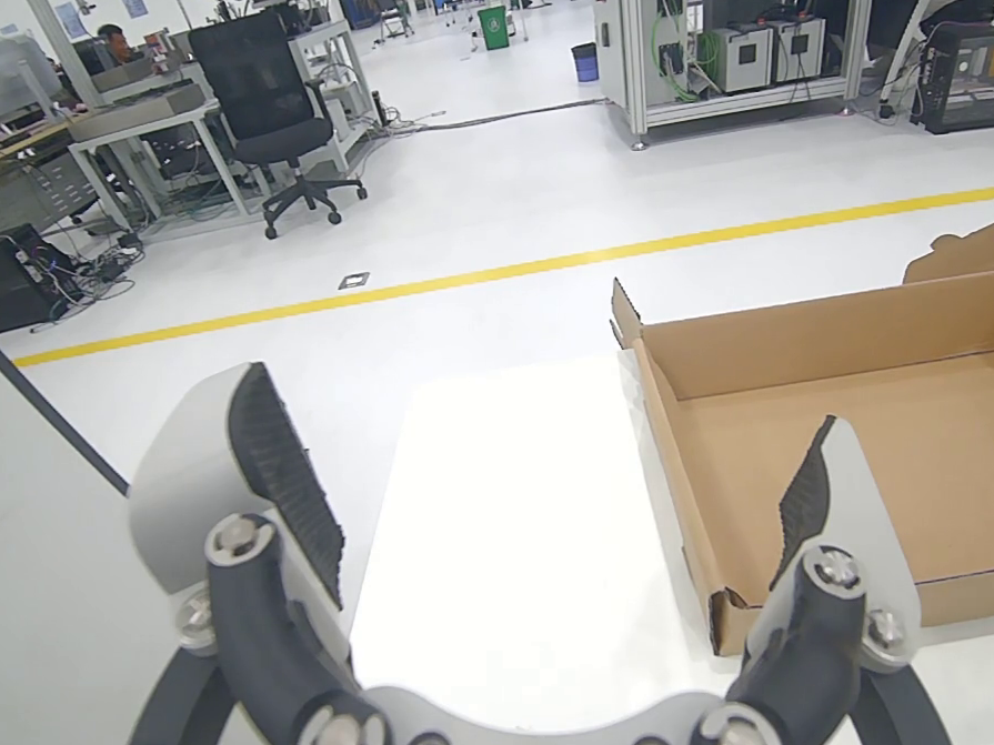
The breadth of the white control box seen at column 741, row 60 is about 33 centimeters.
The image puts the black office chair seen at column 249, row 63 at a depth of 269 centimeters.
